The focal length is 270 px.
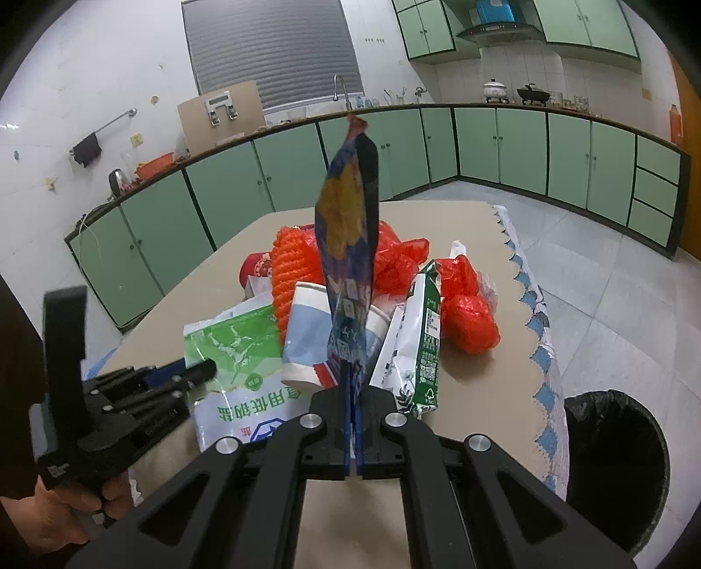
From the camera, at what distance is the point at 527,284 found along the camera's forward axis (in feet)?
0.800

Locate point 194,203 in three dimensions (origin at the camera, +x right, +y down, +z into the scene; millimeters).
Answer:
(-907, -548, 1308)

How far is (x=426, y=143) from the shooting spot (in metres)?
1.943

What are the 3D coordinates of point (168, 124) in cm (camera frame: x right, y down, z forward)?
(-133.4, -127.4, 132.2)

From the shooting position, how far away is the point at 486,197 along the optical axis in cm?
186.1

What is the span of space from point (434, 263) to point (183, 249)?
1.622m

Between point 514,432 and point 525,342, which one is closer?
point 514,432

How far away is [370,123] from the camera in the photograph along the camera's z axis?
1613 mm

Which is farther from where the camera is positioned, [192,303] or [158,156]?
[158,156]

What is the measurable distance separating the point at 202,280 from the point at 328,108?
2003 mm

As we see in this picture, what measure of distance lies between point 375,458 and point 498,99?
2.720 m

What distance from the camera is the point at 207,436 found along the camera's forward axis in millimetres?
161

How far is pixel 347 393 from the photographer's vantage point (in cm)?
9.9

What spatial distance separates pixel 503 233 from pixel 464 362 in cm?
24.0

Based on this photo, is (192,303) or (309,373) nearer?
(309,373)

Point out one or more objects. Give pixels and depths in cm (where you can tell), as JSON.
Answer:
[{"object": "green-white packet", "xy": [232, 346], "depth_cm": 22.0}, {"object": "blue bag", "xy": [351, 245]}, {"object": "bin", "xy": [614, 473]}]

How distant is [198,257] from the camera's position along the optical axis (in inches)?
57.46

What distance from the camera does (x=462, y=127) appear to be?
1.931 meters
